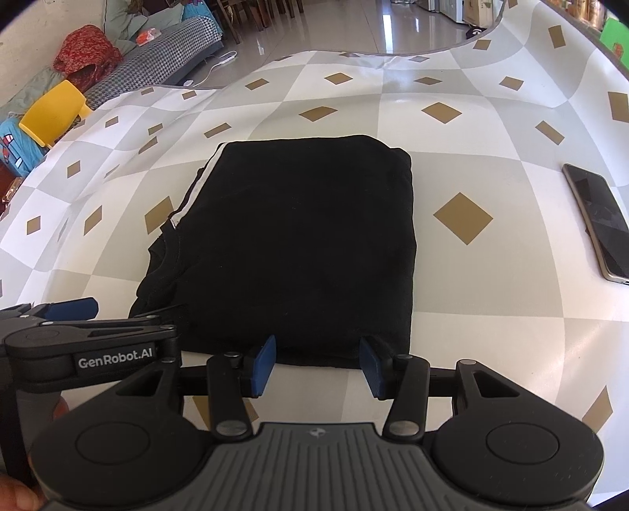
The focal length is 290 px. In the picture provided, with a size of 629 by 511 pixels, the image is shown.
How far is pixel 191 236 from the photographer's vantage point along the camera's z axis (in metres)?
0.263

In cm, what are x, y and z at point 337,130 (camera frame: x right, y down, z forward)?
(2.7, -17.9, 33.7)

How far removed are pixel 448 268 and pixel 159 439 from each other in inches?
8.85

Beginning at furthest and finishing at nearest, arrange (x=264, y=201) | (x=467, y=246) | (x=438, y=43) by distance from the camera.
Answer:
(x=438, y=43), (x=264, y=201), (x=467, y=246)

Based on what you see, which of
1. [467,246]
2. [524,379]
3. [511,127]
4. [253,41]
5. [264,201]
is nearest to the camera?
[524,379]

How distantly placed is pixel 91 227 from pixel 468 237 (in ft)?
1.678

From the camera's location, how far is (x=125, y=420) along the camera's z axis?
0.051 metres

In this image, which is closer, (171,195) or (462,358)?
(462,358)

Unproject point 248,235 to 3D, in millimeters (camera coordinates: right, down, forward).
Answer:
(-58, -32, 245)

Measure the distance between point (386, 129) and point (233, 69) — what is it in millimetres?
1571

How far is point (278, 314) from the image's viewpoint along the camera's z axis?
0.668 feet

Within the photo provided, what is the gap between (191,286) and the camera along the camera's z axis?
227 millimetres

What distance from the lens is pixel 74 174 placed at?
0.537 m

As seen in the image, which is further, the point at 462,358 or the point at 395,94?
the point at 395,94

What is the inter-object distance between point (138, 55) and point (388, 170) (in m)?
1.569

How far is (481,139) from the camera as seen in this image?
0.941ft

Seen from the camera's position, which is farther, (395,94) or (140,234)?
(395,94)

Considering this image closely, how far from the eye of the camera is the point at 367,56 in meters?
0.570

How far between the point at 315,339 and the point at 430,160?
8.94 inches

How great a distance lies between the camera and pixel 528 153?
0.868ft

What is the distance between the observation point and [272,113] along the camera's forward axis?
42.4 cm

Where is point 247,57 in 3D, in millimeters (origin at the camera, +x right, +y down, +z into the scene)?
(-443, -1382, 1474)

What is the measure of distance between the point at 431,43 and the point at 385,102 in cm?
171.5
